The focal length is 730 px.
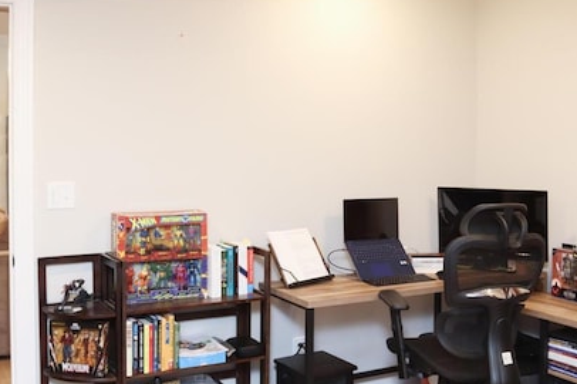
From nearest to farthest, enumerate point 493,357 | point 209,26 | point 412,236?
point 493,357, point 209,26, point 412,236

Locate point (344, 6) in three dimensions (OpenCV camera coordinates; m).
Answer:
(0.30, -1.00, 3.93)

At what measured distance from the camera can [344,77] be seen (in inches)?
156

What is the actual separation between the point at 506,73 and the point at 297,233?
160 centimetres

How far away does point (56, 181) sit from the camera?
3260mm

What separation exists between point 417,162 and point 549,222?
0.79 m

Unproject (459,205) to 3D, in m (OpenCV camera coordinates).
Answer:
(0.93, 0.07, 3.97)

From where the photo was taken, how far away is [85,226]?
131 inches

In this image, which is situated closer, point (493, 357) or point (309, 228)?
point (493, 357)

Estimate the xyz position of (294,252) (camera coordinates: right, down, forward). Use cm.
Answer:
(3, 30, 361)

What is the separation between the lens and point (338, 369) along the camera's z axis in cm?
349

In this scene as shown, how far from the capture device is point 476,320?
307 cm

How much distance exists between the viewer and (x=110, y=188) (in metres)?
3.37

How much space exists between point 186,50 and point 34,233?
110 centimetres

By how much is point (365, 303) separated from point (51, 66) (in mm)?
2056

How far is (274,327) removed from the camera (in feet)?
12.5

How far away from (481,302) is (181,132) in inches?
62.5

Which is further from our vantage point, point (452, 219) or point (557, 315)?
point (452, 219)

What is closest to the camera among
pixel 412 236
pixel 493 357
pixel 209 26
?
pixel 493 357

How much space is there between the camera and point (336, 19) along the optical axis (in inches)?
154

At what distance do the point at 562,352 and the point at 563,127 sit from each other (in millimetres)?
1199

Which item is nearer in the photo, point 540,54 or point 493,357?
point 493,357

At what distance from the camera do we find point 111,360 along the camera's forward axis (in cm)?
317
